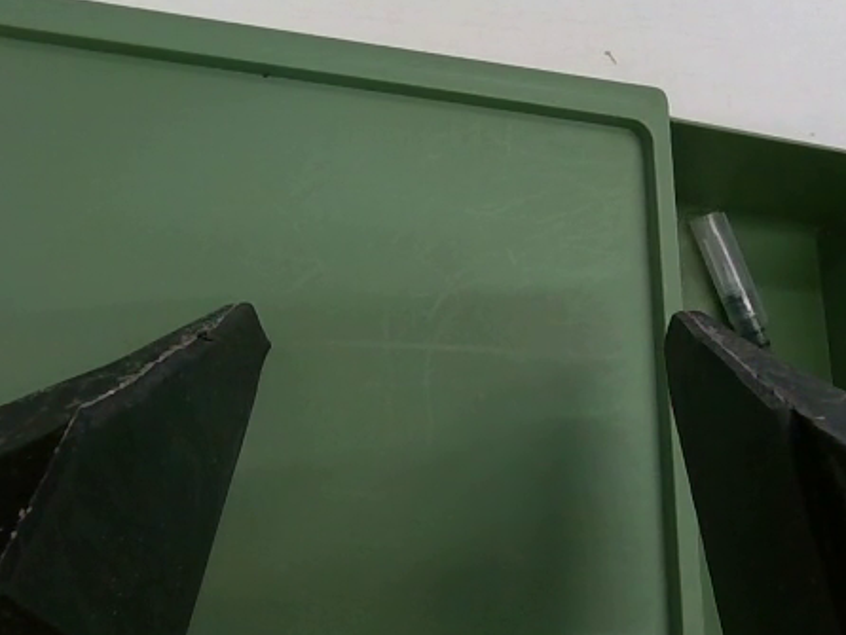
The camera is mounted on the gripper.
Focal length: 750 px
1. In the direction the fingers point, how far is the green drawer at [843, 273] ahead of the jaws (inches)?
Approx. 3.4 inches.
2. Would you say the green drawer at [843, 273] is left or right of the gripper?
Hmm, right.
